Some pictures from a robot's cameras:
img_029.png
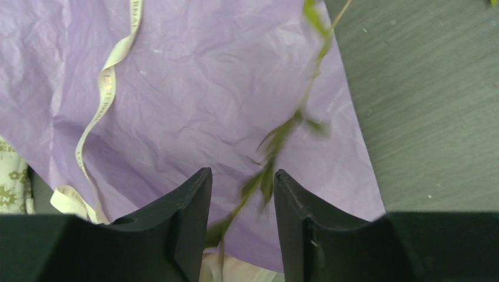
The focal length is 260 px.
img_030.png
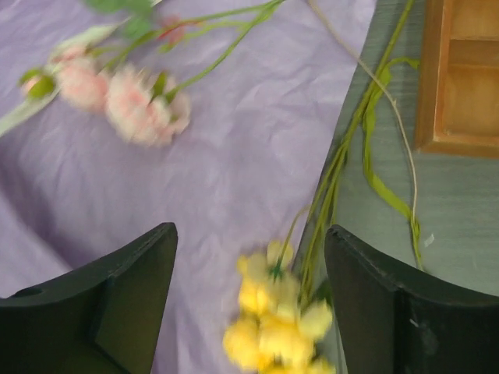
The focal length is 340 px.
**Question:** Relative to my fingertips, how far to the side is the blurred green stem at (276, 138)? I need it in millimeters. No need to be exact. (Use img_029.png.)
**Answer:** Right 35mm.

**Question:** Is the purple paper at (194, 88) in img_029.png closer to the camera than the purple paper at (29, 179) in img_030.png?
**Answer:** Yes.

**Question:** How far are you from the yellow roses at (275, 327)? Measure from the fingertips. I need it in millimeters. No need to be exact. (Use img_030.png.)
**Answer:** Approximately 144mm.

